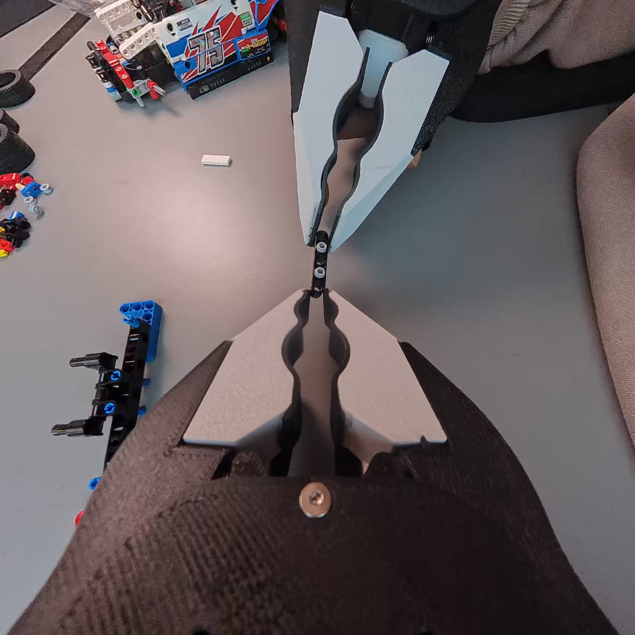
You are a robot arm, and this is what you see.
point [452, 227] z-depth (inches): 7.4
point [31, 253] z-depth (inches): 8.1
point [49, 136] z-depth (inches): 10.3
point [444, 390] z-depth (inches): 3.1
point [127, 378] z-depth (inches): 5.6
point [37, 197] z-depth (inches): 9.0
